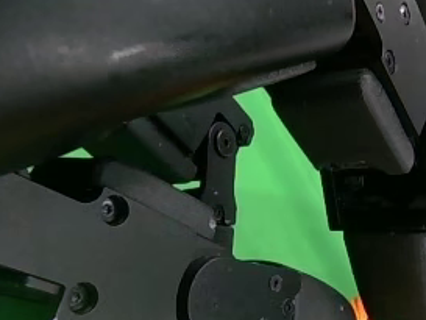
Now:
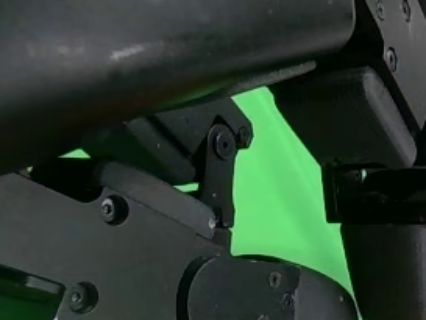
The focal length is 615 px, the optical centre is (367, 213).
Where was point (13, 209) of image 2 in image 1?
on the gripper
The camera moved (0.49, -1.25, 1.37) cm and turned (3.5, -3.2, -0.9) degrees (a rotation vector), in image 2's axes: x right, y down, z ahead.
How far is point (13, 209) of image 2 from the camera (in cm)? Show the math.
Same point in image 1: it moves with the camera, so can't triangulate
Estimated depth ≈ 8.5 cm
